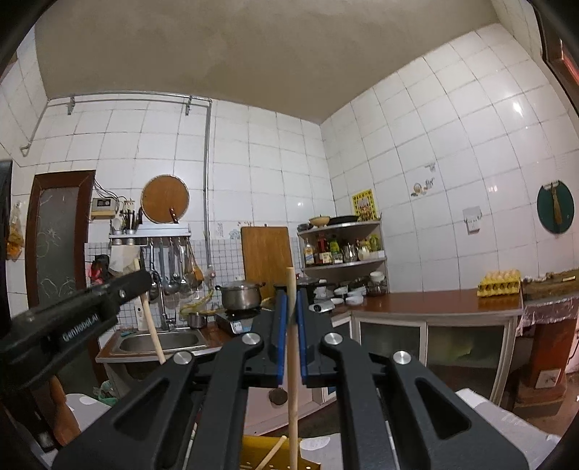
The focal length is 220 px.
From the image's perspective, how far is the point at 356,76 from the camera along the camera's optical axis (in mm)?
1662

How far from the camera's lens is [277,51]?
133.6 cm

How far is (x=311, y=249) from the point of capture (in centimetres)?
198.9

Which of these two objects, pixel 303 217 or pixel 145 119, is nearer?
pixel 145 119

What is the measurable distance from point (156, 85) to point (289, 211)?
5.742ft

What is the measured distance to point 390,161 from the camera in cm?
176.1

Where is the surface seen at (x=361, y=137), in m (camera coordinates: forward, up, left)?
(2.010, 1.007, -0.714)

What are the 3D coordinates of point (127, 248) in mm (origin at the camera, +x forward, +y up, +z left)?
(1127, -67, 1020)

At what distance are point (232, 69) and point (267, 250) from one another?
1.608 m

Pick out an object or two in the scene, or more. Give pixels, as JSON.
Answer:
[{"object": "yellow holder", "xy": [261, 456]}]

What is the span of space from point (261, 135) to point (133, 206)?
1.357 meters

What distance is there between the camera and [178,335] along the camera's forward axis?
43.38 inches

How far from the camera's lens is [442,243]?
4.584ft

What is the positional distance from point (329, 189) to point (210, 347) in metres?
1.977

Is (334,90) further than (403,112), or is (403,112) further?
(334,90)

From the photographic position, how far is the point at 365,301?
64.37 inches

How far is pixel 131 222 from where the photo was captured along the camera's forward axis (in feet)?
3.967
